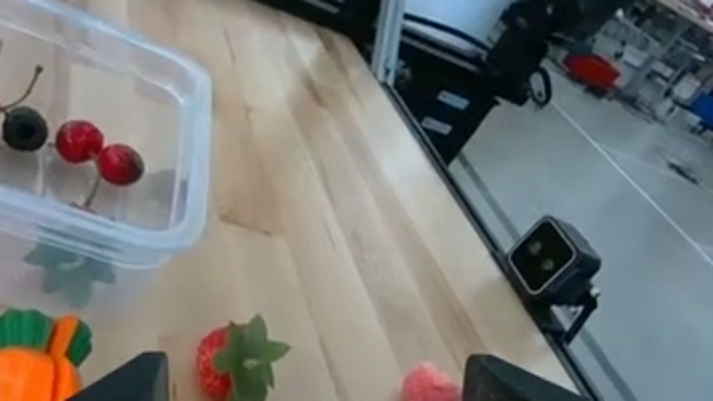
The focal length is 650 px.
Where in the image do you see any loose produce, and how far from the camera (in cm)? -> (5, 399), 17.2 cm
